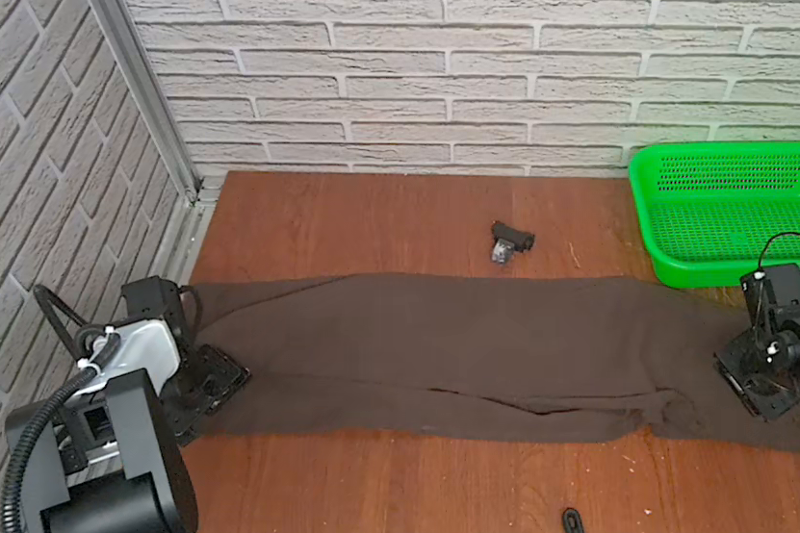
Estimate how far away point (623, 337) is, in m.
1.031
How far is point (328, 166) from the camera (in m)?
1.250
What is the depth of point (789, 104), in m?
1.165
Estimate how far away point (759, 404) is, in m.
0.822
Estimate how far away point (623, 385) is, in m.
0.957
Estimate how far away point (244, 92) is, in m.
1.138
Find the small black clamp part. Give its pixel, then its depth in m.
(505, 241), 1.138 m
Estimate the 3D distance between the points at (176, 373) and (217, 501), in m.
0.289
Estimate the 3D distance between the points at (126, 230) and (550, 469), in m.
0.736
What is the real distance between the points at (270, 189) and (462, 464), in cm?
61.8
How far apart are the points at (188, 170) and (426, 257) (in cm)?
46.3
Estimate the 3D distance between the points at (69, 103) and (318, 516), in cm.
62.9
